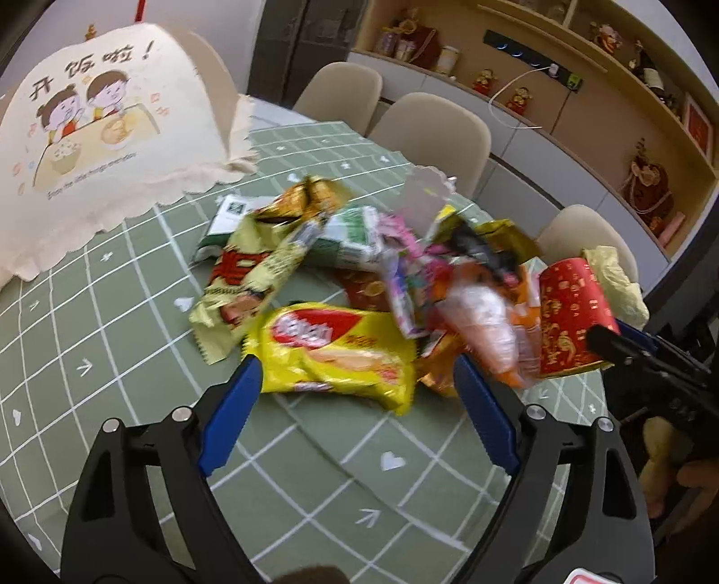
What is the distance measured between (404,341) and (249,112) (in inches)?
22.50

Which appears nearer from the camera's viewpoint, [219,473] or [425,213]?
[219,473]

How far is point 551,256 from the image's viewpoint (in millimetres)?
476

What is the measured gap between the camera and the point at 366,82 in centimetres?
93.2

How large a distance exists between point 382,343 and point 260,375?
10.2 cm

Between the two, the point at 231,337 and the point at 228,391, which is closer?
the point at 228,391

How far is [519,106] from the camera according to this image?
849mm

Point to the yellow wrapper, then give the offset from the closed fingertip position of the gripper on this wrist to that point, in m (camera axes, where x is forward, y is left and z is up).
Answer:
[335, 355], offset (0.042, 0.013, -0.009)

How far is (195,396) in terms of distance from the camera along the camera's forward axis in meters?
0.14

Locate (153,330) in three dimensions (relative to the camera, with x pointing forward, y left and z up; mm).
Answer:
(156, 145, -32)

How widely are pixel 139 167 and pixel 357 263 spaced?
0.880 feet

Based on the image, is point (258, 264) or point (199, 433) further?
point (258, 264)

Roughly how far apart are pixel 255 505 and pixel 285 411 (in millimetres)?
65

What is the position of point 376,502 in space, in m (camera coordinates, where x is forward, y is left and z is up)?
(0.130, -0.012, -0.132)

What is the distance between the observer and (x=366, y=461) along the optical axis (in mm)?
148

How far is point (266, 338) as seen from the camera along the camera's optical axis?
0.533 ft

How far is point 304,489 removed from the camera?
12.6 cm

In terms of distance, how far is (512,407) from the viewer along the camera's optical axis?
70mm
